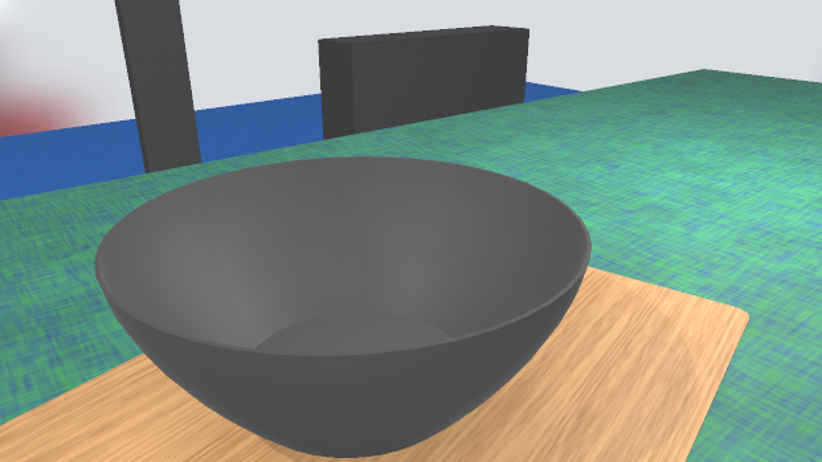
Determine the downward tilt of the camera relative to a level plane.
23°.

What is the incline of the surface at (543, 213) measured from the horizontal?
78°.

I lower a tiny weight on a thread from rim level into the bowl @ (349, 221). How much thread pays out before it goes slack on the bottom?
9 cm.

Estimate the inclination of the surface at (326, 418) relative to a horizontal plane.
63°.

